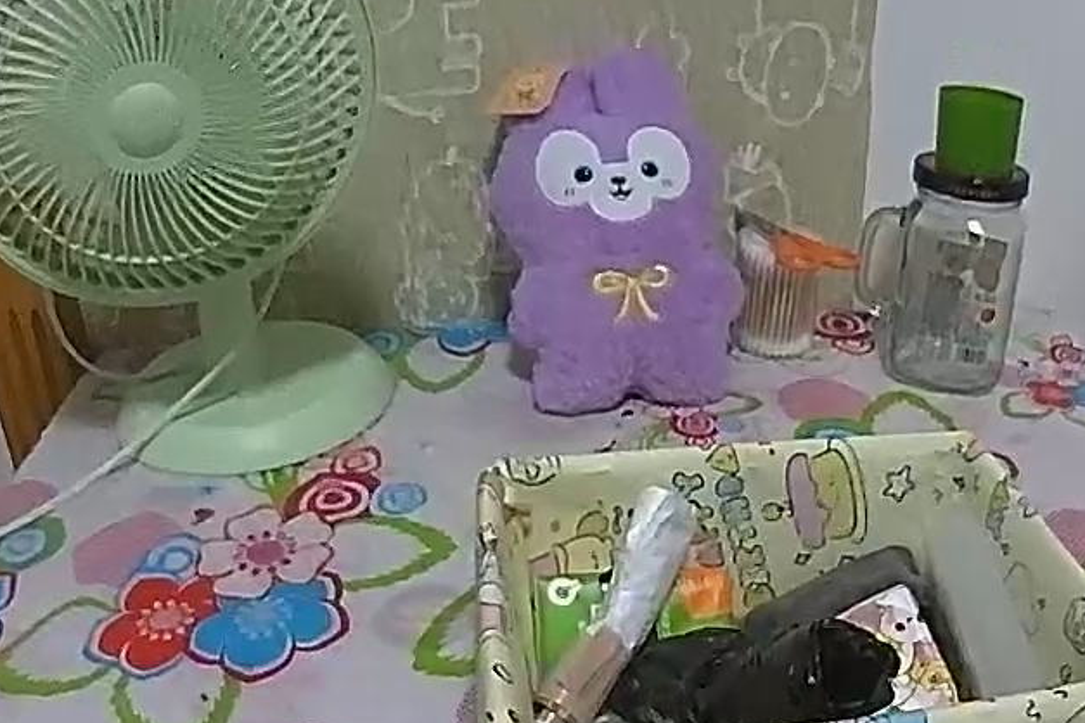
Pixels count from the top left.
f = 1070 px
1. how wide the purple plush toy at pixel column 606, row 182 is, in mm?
120mm
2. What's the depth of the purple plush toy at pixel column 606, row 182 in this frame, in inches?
23.7in
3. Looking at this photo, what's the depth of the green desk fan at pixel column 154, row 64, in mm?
408mm
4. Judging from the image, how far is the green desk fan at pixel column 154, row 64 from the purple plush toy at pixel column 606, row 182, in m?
0.274m
